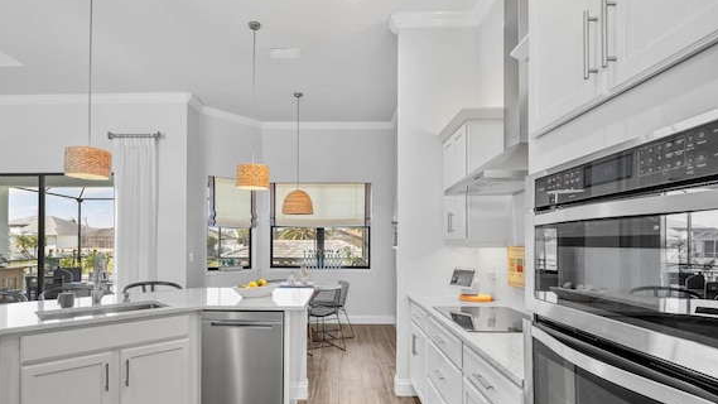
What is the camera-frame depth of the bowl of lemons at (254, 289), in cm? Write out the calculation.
Edges: (237, 293), (273, 285)
True size across the line of sight ≈ 28.8 cm
Size in pixels = √((273 - 237)² + (293 - 285)²) = 37 px
Focal length ≈ 400 px
Distance from the camera = focal length · true size / size in pixels = 400 · 28.8 / 37 = 311.4 cm
